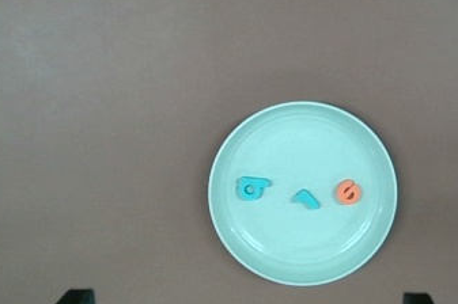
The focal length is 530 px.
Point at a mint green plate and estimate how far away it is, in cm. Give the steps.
Pixel: (302, 145)
Endpoints: (208, 194), (396, 194)
Span in pixels = 396 - 208 = 188 px
Real span ~ 19.9 cm
Distance = focal length * real span / span in pixels = 530 * 19.9 / 188 = 56.1 cm
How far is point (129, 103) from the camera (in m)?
0.576
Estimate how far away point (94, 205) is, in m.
0.586
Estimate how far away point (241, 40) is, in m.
0.569
